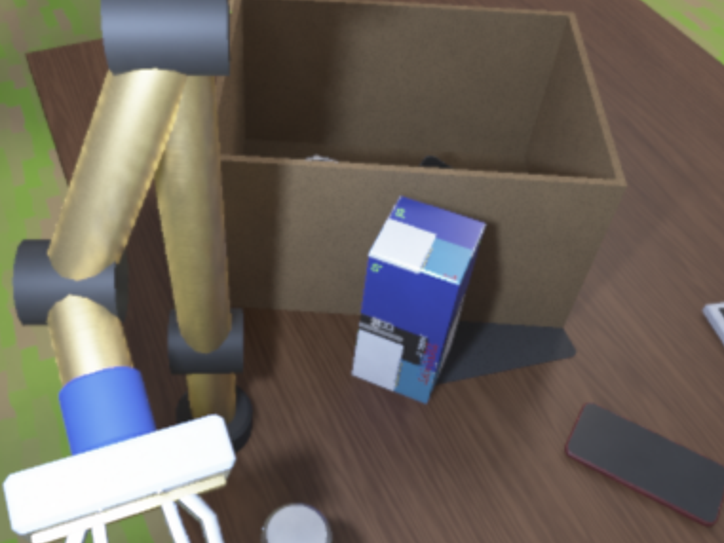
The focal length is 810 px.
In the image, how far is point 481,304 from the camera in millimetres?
907

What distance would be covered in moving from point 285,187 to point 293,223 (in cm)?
5.0

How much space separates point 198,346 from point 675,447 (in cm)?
49.4

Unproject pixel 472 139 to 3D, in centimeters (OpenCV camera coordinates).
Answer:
(14.8, -17.9, 110.4)

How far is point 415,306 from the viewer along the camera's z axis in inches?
29.49

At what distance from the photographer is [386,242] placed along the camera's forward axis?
73.0cm

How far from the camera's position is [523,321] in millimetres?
929

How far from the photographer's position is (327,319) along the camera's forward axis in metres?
0.915

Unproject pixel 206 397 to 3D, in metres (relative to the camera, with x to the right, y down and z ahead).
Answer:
(-0.142, 0.115, 0.729)

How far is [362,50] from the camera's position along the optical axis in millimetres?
998

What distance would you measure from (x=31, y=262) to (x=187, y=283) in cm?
12.6

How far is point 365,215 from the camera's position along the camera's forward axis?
2.636 feet

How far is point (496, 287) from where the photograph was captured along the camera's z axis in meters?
0.885
